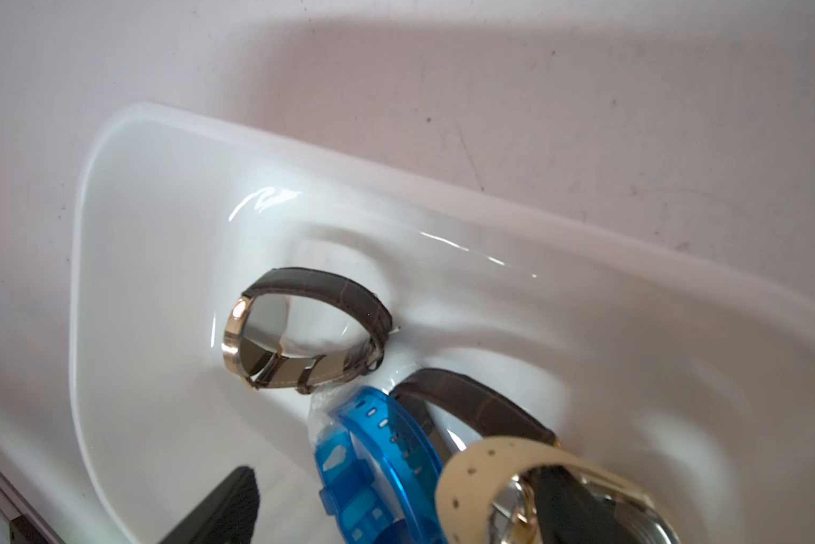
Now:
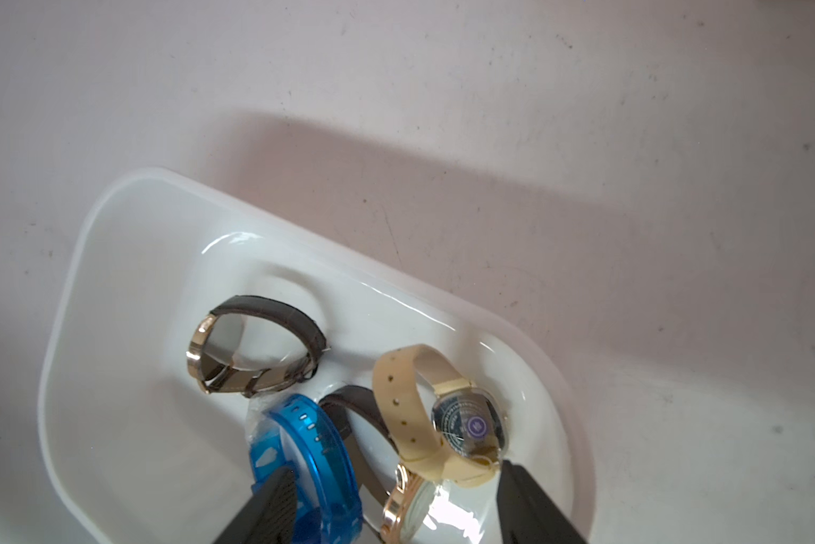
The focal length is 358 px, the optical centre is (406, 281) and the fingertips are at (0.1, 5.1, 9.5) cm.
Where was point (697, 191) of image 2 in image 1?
out of view
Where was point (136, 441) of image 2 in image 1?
[188, 443]
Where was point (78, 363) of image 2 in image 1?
[106, 365]
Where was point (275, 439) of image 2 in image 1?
[343, 436]
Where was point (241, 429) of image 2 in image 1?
[303, 427]
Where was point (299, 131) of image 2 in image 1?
[330, 34]
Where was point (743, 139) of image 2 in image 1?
out of view
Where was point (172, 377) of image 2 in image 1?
[218, 367]
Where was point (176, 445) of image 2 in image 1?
[231, 444]
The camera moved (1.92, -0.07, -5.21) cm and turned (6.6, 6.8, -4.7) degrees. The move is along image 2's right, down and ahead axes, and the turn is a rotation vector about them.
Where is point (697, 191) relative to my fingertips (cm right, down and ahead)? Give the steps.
In image 1: out of view, so can't triangulate
Estimated depth ≈ 14.9 cm
Right of the camera ≈ 12.2 cm
Down from the camera ≈ -3.5 cm
From the fingertips = (right, down, depth) - fingertips = (12.2, -3.5, 14.9) - (0.1, 5.1, 9.5) = (12.1, -8.6, 5.4) cm
Between the fingers? no
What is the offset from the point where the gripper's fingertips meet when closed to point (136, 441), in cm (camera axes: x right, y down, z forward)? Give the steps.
In image 1: (188, 443)
Lens distortion: small
With the camera's turn undone = (188, 443) rotated by (-6.6, -6.8, 4.7) degrees = (91, 490)
Disparity in y = 490 - 441 = 49 px
Pixels from centre = 490 - 281 = 209 px
Depth = (focal length * move down - pixels from centre * move ahead) / disparity = (358 * (-0.07) - 209 * (-5.21)) / 49 = (-25.06 - (-1088.89)) / 49 = 1063.83 / 49 = 21.7 cm
Right of the camera ≈ -16.4 cm
Down from the camera ≈ 9.0 cm
From the fingertips = (right, down, depth) - fingertips = (-16.4, 9.0, 21.7) - (0.1, 5.1, 9.5) = (-16.5, 3.9, 12.2) cm
Between the fingers? no
